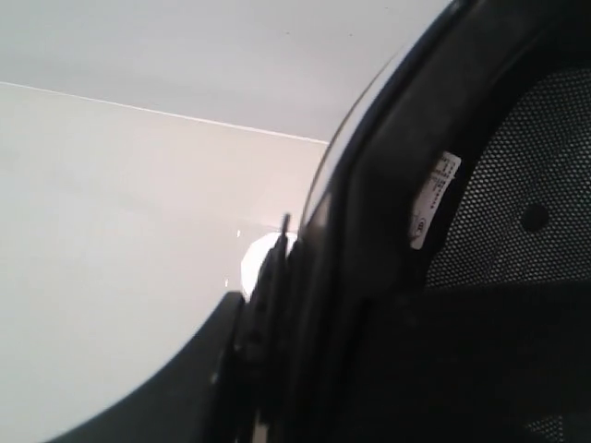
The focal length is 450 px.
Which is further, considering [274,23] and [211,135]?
[211,135]

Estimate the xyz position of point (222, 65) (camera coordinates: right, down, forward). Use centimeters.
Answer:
(-11.7, -22.1, 74.1)

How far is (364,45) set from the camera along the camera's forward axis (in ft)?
2.10

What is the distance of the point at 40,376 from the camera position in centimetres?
94.8

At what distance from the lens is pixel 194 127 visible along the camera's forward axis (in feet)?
2.90

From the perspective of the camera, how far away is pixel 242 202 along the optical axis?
0.87 meters

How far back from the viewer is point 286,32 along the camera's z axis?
0.66 m

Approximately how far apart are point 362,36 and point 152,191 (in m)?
0.51

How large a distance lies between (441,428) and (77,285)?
999 millimetres

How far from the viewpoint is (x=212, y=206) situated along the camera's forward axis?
882 millimetres

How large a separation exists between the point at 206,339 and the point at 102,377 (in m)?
0.97

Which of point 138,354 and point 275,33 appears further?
point 138,354

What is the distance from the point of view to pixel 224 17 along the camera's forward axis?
658 mm

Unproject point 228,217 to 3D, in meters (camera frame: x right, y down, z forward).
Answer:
(-0.127, 0.031, 0.876)

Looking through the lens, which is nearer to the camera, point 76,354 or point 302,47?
point 302,47

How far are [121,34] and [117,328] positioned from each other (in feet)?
1.83

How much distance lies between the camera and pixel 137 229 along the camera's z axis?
91.2cm

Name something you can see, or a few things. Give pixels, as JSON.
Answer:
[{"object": "small white label", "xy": [434, 198]}, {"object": "black helmet", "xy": [388, 158]}]
